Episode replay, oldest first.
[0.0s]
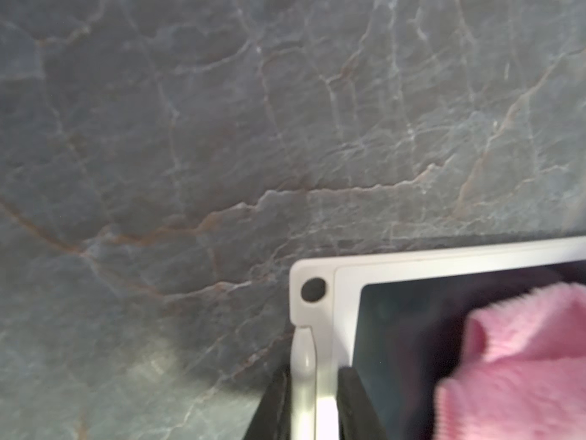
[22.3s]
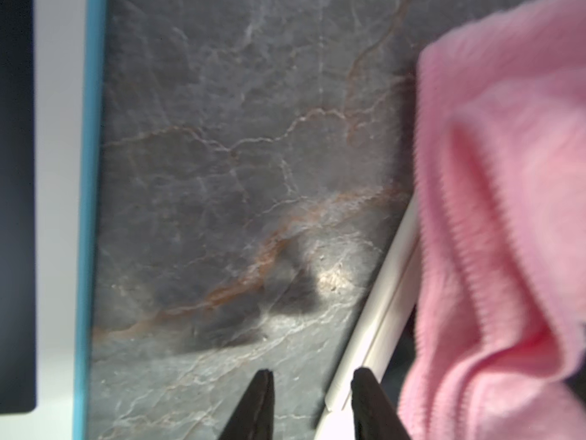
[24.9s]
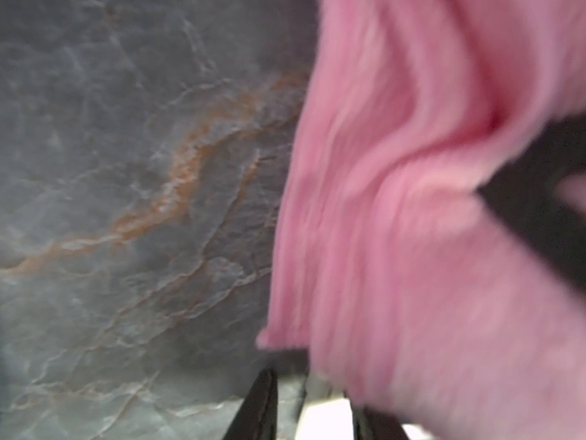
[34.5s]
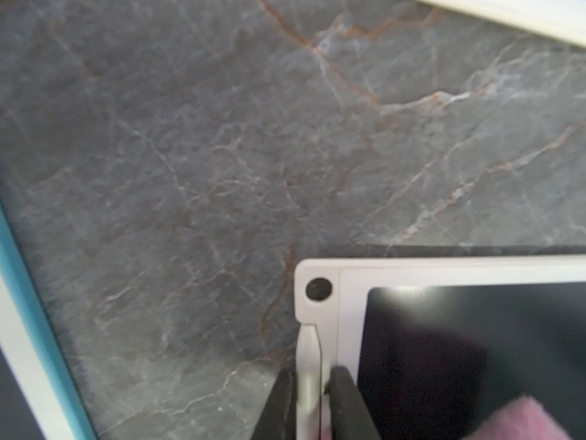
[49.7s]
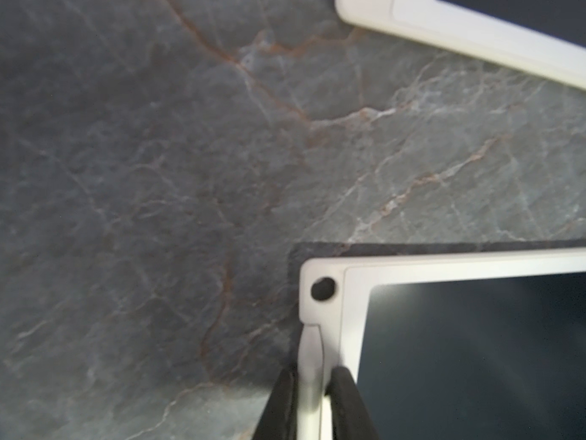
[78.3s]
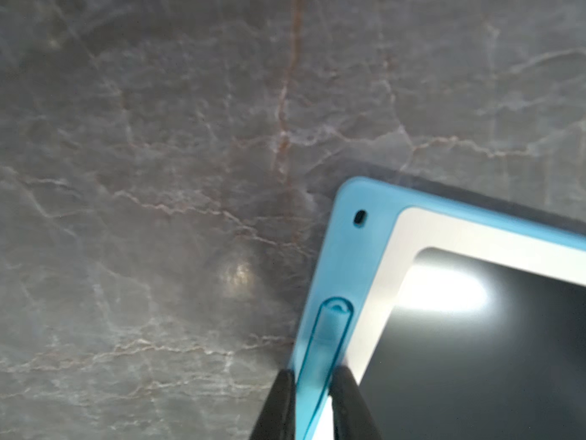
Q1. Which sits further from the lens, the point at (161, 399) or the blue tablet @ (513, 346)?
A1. Probably the point at (161, 399).

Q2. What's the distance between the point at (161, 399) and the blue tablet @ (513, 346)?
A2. That's roughly 123 mm.

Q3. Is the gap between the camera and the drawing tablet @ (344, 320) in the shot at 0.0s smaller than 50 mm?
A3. No

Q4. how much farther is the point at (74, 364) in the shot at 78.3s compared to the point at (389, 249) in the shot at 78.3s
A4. 32 mm, approximately.

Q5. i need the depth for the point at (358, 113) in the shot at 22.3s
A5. The camera is 91 mm from the point at (358, 113) in the shot at 22.3s.

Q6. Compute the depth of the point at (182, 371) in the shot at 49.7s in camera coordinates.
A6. It's roughly 88 mm from the lens.

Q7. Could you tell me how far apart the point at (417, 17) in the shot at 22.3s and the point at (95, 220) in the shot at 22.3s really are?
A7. Looks like 111 mm.

